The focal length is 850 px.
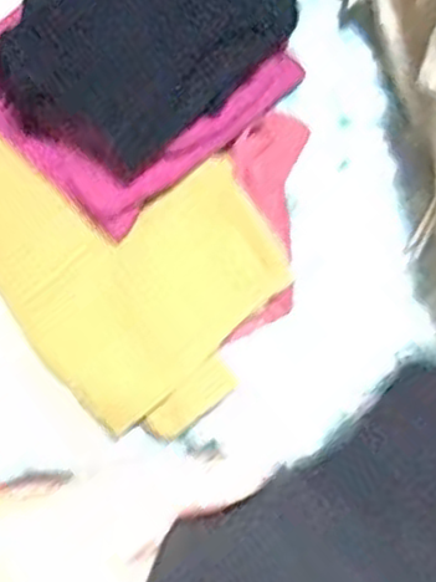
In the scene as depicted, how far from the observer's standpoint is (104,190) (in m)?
0.842

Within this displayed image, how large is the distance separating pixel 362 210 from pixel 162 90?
0.318 meters

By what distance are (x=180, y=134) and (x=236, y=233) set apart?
0.121 metres

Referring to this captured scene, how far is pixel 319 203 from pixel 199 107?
0.262 metres

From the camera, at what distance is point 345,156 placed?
1.003 meters

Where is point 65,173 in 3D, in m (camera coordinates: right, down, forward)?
(-0.156, -0.119, 0.854)

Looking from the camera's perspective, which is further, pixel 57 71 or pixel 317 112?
pixel 317 112

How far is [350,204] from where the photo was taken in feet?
3.313

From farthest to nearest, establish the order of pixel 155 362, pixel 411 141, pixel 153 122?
1. pixel 411 141
2. pixel 155 362
3. pixel 153 122

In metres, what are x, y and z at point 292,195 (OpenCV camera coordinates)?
(0.088, -0.113, 1.008)

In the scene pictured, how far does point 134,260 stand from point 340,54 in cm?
37.9

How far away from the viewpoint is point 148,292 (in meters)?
0.884

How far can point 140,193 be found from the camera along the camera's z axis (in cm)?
83.9

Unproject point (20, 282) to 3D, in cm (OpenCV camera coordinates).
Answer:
(-20.7, -0.8, 88.4)

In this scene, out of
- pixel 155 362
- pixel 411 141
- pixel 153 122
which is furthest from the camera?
pixel 411 141

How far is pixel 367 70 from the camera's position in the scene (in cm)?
102.4

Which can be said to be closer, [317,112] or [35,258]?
[35,258]

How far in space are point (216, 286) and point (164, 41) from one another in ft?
0.825

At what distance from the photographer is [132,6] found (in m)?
0.790

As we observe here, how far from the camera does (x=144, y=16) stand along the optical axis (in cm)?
79.0

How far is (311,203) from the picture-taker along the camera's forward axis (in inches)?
39.71

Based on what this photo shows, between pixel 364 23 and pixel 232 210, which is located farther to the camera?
pixel 364 23

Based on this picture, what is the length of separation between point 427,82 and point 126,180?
1.003 ft
